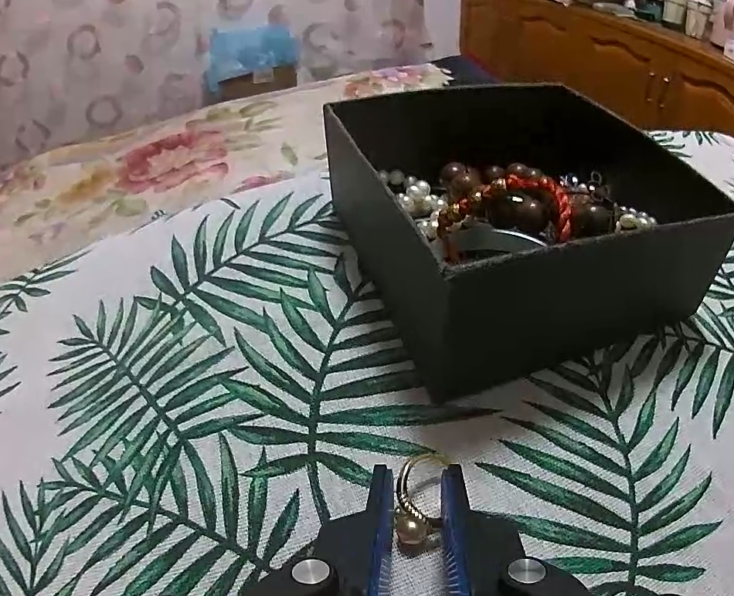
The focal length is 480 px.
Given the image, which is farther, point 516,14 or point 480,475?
point 516,14

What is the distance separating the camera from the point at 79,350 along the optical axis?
0.18 metres

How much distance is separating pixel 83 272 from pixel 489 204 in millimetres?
198

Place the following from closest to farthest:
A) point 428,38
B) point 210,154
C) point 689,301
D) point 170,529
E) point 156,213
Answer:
1. point 170,529
2. point 689,301
3. point 156,213
4. point 210,154
5. point 428,38

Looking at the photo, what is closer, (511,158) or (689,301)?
(689,301)

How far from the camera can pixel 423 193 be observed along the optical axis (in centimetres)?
21.3

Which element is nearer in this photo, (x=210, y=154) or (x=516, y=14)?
(x=210, y=154)

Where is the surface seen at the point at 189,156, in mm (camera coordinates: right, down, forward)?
(-397, -322, 980)

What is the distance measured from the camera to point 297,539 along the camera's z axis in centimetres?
11.9

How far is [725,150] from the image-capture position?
12.26 inches

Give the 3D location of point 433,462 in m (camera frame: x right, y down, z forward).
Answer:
(0.019, 0.049, 0.134)

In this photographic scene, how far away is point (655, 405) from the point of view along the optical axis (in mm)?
142

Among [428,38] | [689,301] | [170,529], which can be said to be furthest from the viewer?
[428,38]

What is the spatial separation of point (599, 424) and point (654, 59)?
148.8 cm

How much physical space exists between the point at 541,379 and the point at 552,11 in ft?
5.92

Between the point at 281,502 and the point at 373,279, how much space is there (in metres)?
0.09

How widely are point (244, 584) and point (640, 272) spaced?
151 millimetres

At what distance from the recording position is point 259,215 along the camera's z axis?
9.15 inches

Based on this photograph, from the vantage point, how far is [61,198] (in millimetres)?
894

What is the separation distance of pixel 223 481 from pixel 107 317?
105mm

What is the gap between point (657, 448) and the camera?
129mm

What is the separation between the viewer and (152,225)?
236mm

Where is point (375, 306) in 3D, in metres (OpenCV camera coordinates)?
(0.003, 0.003, 0.183)
